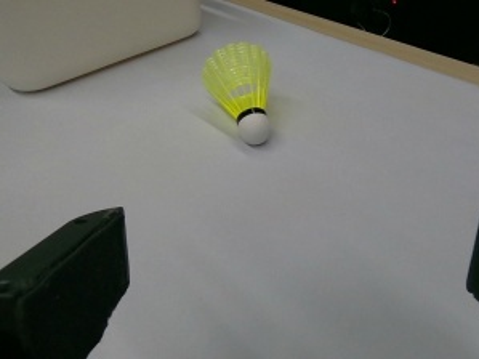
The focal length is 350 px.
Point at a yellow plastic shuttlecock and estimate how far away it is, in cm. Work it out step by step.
Position in the image: (237, 68)
Edge pixels: (208, 92), (266, 94)
Apparent size = √((266 - 208)² + (94 - 92)²) = 58 px
Real size ≈ 5.2 cm
Distance = focal length × real size / apparent size = 350 × 5.2 / 58 = 31.4 cm
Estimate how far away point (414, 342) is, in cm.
17.5
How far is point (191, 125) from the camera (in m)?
0.31
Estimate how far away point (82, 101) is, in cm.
34.4
